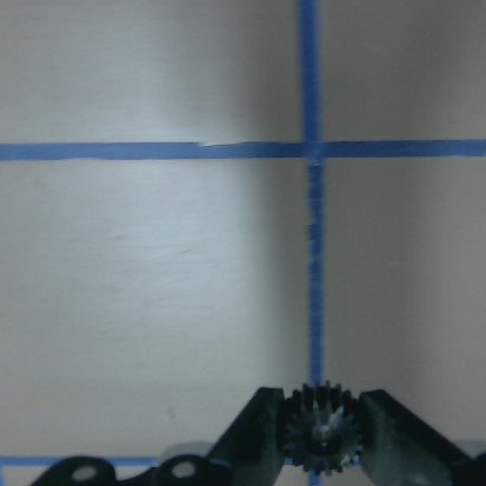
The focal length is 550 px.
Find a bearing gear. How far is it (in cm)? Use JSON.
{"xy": [323, 433], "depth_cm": 14.2}
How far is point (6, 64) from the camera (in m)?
0.298
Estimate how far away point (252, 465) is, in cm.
11.5
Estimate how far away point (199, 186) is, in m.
0.327
